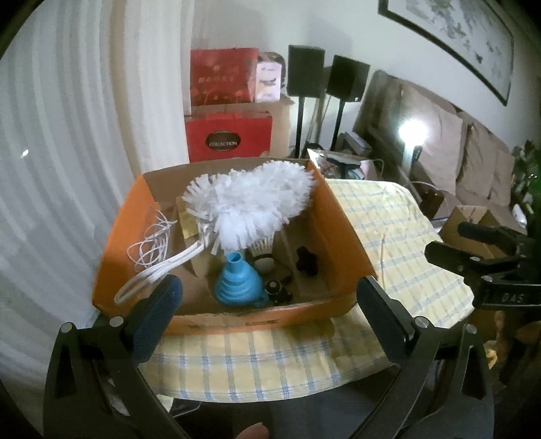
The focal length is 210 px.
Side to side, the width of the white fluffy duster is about 4 inches.
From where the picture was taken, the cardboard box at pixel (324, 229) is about 12 inches away.
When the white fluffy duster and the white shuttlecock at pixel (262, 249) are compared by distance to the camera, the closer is the white fluffy duster.
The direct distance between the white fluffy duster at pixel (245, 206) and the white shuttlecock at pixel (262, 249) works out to 3 inches.
